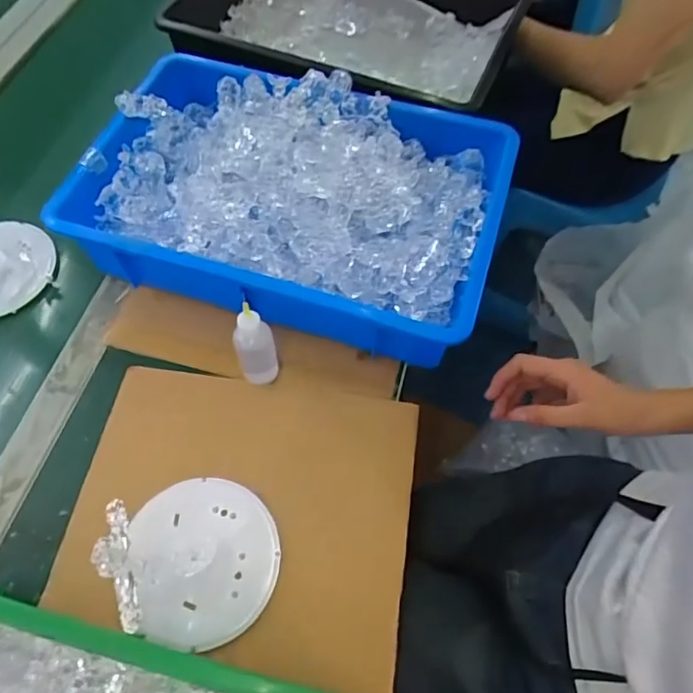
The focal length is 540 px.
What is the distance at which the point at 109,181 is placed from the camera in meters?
0.553

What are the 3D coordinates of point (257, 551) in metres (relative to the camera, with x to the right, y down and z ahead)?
(-0.074, 0.170, 0.447)

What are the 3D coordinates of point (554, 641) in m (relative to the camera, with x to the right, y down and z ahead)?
(0.184, 0.262, 0.477)

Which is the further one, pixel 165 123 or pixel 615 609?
pixel 165 123

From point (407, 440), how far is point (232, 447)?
16.3 centimetres

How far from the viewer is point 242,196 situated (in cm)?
52.6

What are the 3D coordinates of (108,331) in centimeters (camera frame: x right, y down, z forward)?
(-24.3, -1.6, 54.8)

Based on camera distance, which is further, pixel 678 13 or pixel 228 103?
pixel 678 13

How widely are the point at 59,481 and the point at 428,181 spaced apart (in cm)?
45.3

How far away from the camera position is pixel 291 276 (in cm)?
51.0

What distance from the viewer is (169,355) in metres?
0.548

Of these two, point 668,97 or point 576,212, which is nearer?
point 668,97

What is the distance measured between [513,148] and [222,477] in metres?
0.431

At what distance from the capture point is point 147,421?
0.496 meters

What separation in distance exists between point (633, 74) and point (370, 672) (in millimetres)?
791

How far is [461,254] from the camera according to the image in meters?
0.513

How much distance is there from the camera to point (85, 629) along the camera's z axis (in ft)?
1.139

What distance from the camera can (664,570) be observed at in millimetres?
363

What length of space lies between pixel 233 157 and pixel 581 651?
0.556 m

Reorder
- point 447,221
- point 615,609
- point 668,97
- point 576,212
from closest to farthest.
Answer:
point 615,609 → point 447,221 → point 668,97 → point 576,212

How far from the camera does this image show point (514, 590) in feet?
1.689

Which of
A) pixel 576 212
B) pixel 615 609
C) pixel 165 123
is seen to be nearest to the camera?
pixel 615 609

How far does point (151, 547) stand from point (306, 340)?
0.234 m
